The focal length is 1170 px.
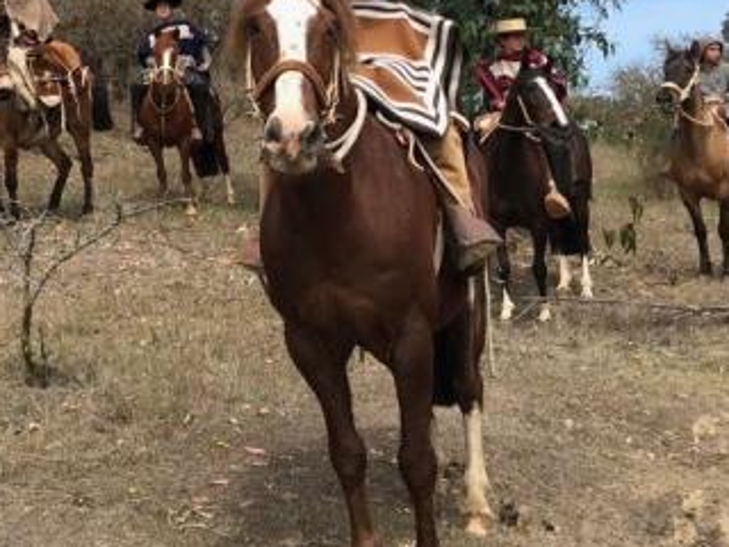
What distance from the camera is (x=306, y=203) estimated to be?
13.1 feet

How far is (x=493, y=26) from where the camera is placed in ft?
36.4

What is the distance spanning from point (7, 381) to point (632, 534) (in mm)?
3594

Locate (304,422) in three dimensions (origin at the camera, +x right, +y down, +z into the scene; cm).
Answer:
(-35, 85, 670)

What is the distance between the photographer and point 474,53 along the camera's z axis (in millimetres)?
11696

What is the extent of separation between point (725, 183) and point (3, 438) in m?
8.68

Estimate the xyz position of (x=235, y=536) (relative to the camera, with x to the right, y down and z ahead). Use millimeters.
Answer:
(-561, 1140, 5111)

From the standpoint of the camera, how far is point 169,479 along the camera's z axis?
5.68m

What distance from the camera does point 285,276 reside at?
4180mm

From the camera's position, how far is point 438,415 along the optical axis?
274 inches

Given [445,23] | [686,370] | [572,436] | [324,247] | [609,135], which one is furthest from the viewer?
[609,135]

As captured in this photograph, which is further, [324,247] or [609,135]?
[609,135]

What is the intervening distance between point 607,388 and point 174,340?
9.70 ft

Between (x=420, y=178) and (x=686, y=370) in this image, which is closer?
(x=420, y=178)

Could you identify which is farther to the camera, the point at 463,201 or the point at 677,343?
the point at 677,343

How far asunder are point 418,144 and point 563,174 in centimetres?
606

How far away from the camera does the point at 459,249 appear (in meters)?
4.66

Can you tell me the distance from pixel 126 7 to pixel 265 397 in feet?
48.9

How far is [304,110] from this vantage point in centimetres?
349

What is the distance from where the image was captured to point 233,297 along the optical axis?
32.1 feet

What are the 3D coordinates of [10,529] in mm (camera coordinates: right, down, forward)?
(-1491, 1077, 4896)

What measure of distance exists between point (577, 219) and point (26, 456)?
6590 mm

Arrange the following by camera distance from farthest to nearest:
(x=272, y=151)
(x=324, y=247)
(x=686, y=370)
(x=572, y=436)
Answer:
(x=686, y=370)
(x=572, y=436)
(x=324, y=247)
(x=272, y=151)
